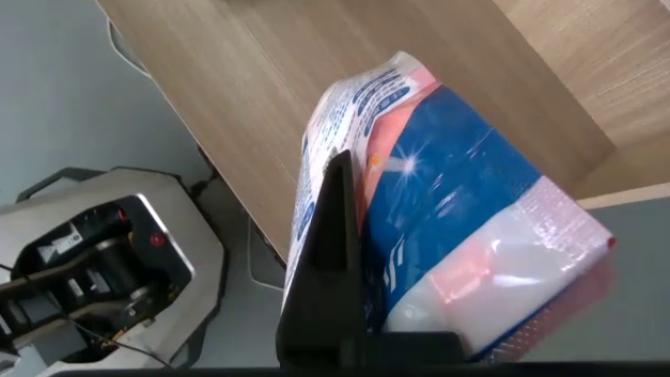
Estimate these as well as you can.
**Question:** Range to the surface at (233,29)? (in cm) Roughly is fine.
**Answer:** roughly 43 centimetres

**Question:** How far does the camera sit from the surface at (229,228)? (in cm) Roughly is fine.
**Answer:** roughly 112 centimetres

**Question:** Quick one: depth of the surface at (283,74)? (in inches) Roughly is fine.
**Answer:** roughly 17 inches

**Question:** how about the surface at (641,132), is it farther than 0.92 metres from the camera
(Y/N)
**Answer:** N

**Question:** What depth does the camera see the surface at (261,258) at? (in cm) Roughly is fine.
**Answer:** roughly 103 centimetres

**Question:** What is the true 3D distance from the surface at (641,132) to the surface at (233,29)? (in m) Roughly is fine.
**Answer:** roughly 0.52 metres

